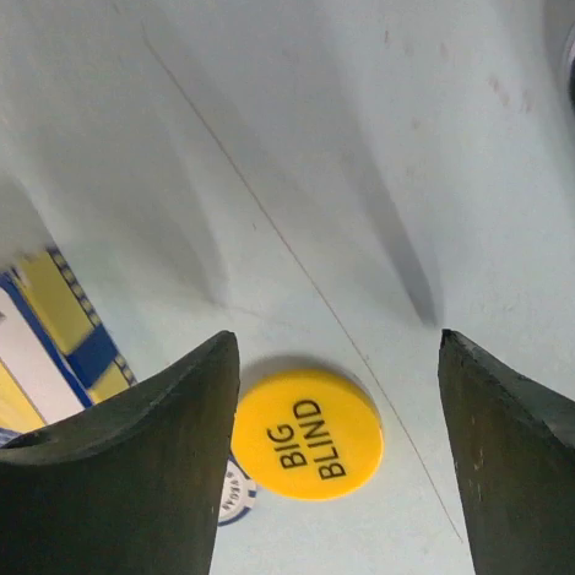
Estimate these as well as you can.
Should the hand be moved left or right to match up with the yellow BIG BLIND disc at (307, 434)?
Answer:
Left.
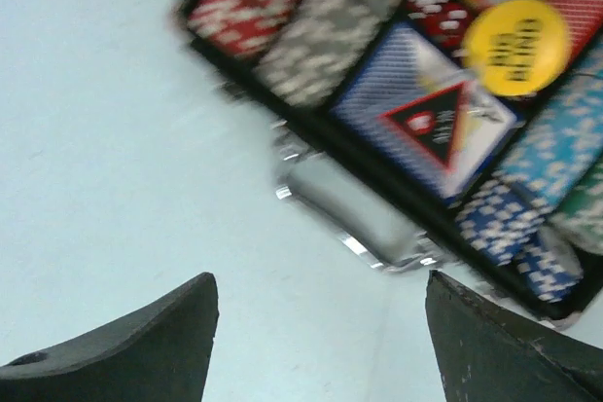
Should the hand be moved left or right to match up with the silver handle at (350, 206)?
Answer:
Right.
